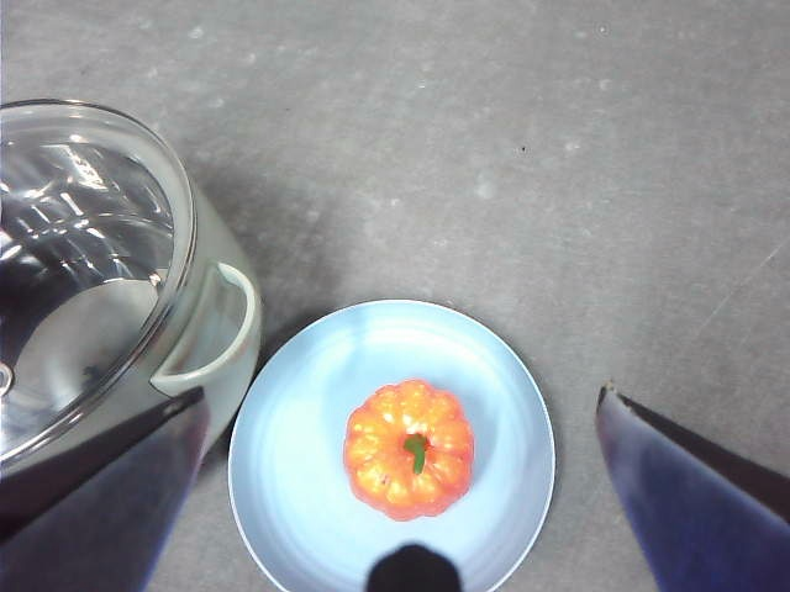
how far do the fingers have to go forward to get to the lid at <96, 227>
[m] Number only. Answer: 0.261
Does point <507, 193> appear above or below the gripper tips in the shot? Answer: Above
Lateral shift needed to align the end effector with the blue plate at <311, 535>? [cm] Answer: left by 5.6
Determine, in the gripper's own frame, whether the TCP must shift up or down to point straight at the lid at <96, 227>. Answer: down
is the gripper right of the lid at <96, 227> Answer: Yes
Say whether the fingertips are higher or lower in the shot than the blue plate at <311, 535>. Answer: Higher
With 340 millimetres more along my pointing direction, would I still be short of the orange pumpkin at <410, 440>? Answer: No
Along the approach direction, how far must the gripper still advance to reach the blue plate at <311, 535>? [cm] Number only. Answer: 14.8
